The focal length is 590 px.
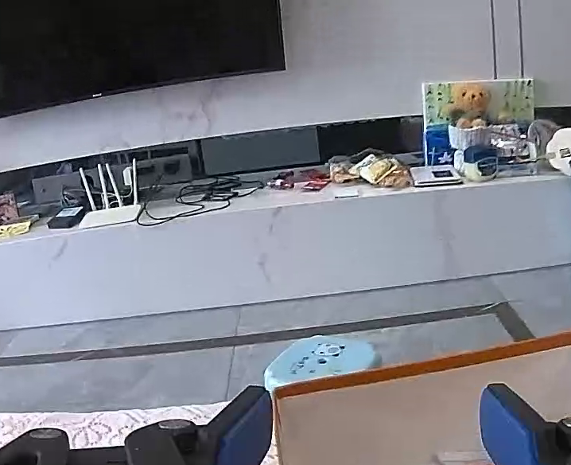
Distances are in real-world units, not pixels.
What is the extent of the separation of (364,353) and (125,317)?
96.5 centimetres

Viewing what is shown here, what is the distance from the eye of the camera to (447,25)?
183.0 cm

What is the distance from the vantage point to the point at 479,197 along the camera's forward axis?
1740 millimetres

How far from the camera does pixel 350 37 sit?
1848mm

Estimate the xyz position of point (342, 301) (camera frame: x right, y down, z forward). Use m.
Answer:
(0.173, 0.211, 1.809)

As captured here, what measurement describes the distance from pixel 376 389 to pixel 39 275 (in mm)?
1631

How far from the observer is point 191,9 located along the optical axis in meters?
1.725

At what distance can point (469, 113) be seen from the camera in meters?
1.863

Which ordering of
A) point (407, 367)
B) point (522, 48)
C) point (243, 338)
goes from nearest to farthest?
point (407, 367)
point (243, 338)
point (522, 48)

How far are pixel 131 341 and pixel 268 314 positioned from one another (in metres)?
0.425

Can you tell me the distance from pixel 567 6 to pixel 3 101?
76.74 inches

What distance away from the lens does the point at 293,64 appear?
187.7 centimetres

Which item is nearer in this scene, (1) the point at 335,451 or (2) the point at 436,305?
(1) the point at 335,451

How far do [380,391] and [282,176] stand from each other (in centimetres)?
162.1

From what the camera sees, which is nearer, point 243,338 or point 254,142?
point 243,338

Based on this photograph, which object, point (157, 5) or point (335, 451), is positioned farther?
point (157, 5)

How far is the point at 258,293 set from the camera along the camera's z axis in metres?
1.852

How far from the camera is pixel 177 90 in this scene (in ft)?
6.238

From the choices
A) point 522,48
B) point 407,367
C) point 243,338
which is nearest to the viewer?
point 407,367

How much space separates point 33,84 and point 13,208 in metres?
0.485

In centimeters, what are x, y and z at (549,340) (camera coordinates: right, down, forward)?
(22.2, 9.1, 46.2)

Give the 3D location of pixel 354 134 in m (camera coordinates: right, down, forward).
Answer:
(0.228, -0.332, 1.978)

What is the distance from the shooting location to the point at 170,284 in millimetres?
1843
